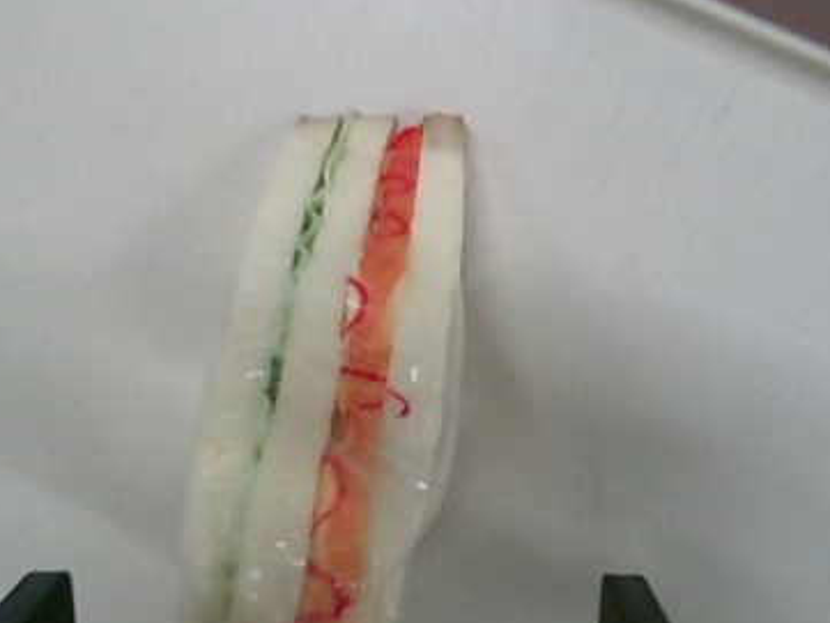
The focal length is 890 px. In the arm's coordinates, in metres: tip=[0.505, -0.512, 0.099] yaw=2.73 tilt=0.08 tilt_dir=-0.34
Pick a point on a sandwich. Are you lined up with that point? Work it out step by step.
Sandwich: pixel (323, 426)
Spot straight below the gripper: (352, 560)
Error right in the picture ≈ -0.008 m
Error up in the picture ≈ 0.023 m
Picture right, in the arm's axes = (cos(yaw), sin(yaw)) = (cos(2.73), sin(2.73)) = (-0.916, 0.400)
Picture up, in the arm's axes = (-sin(yaw), cos(yaw)) = (-0.400, -0.916)
Move = error right × picture right + error up × picture up = -0.008 × (-0.916, 0.400) + 0.023 × (-0.400, -0.916) = (-0.002, -0.024) m
Target = tip + move = (0.505, -0.512) + (-0.002, -0.024) = (0.503, -0.536) m
Distance to move = √((-0.002)² + (-0.024)²) = 0.024 m
Lined up (within 0.02 m)? 0.024 ≥ 0.02, so no
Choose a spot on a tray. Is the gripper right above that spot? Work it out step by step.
Tray: pixel (775, 339)
Spot straight below the gripper: (352, 560)
Error right in the picture ≈ 0.107 m
Error up in the picture ≈ 0.026 m
Picture right, in the arm's axes = (cos(yaw), sin(yaw)) = (cos(2.73), sin(2.73)) = (-0.916, 0.400)
Picture up, in the arm's axes = (-sin(yaw), cos(yaw)) = (-0.400, -0.916)
Move = error right × picture right + error up × picture up = 0.107 × (-0.916, 0.400) + 0.026 × (-0.400, -0.916) = (-0.108, 0.019) m
Target = tip + move = (0.505, -0.512) + (-0.108, 0.019) = (0.397, -0.493) m
Distance to move = √((-0.108)² + 0.019²) = 0.110 m
Lined up (within 0.02 m)? 0.110 ≥ 0.02, so no
